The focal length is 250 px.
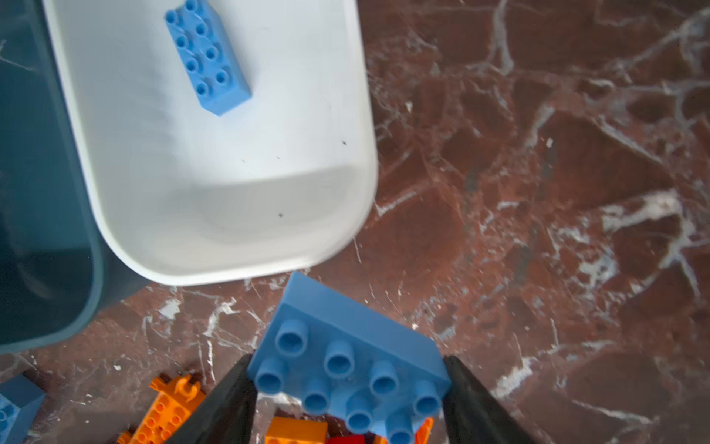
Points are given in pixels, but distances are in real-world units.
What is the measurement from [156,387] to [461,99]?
333mm

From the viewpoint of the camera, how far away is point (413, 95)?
0.18 meters

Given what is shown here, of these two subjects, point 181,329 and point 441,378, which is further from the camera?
point 181,329

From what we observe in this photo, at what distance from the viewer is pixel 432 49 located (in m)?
0.18

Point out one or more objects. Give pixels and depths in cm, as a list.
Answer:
- red-brown marble tabletop [576, 154]: 17.8 cm

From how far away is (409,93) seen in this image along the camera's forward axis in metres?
0.18

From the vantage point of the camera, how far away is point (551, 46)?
173mm

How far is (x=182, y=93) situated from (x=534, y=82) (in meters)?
0.26

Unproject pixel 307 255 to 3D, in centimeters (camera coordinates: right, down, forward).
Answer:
(-2.1, 1.6, 13.5)

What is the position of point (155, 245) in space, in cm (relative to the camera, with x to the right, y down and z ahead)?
(-11.9, 1.3, 15.9)

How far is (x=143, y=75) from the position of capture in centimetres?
18.1

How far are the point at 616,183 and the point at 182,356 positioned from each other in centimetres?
36.5

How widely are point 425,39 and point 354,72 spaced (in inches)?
3.76

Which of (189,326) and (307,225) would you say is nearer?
(307,225)

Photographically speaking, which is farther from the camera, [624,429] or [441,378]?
[624,429]

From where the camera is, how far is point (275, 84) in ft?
0.62

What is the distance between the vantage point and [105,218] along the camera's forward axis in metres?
0.14

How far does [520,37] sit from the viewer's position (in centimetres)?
17.4
